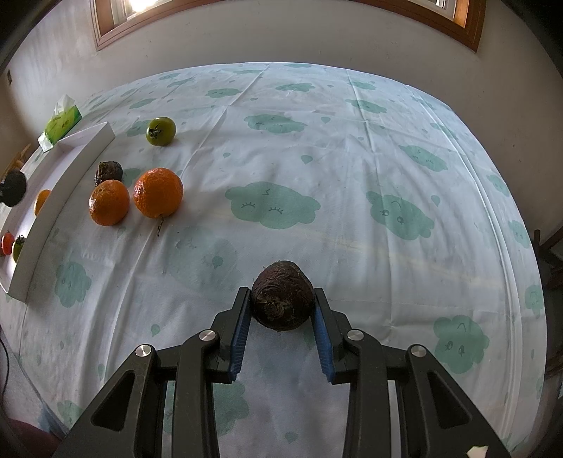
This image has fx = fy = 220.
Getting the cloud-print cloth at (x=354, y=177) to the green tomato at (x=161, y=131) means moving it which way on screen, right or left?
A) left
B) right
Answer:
A)
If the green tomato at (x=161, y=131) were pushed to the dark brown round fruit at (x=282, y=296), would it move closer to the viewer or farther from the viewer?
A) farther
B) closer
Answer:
B)
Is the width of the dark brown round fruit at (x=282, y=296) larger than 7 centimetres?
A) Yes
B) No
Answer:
B)
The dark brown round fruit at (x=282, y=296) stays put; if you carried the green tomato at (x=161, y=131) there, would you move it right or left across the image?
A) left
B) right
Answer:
B)
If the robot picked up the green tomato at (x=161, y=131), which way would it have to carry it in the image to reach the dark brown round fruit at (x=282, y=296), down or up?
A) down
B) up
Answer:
A)
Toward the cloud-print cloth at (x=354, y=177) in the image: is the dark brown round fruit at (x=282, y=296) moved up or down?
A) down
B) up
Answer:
B)
